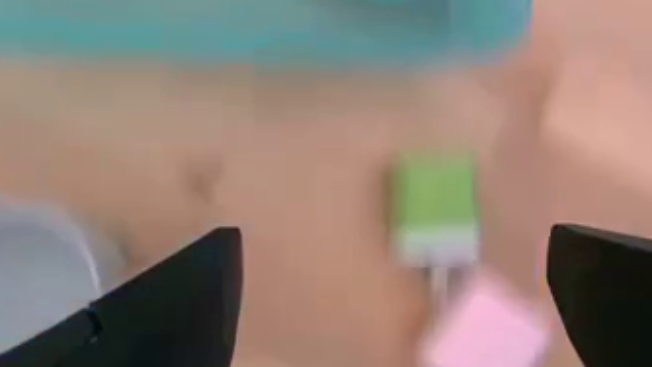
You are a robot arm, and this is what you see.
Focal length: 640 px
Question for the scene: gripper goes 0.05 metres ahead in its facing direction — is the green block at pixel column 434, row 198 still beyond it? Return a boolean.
true
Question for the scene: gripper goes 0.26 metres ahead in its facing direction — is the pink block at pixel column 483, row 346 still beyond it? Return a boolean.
false
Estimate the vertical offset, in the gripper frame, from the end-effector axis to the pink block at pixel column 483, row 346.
down: 0.103 metres
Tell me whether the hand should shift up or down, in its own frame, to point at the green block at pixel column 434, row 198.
down
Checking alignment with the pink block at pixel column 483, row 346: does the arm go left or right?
right
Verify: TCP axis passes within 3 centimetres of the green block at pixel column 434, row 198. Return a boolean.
false
